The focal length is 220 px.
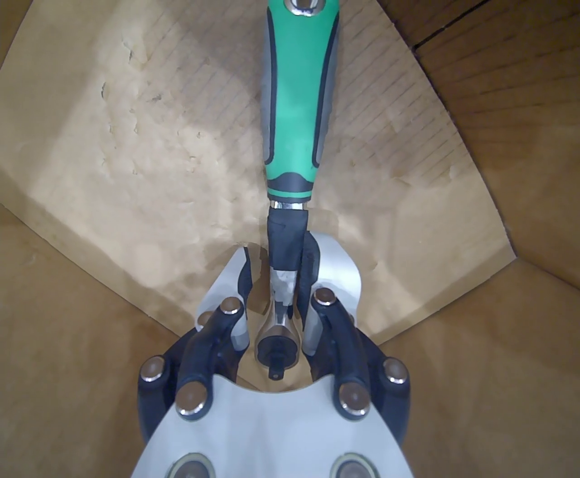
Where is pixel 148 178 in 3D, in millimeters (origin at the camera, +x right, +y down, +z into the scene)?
(-92, -40, 148)

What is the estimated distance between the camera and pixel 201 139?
139mm

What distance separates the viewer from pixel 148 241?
6.60 inches

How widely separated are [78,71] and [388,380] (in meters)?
0.221

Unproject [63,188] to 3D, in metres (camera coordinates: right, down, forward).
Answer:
(-0.156, -0.035, 0.149)

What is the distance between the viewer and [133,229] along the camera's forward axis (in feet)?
0.535

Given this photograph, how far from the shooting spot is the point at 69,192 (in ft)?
0.492

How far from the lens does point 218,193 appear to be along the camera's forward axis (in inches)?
6.06

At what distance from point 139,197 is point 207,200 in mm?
48

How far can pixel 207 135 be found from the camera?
0.138 m

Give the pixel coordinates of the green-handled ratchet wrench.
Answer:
(294, 104)

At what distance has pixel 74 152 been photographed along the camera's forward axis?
13.9 centimetres

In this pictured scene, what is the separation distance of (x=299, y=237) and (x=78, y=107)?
0.161m

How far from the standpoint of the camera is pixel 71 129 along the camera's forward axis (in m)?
0.133

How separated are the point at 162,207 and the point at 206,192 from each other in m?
0.034
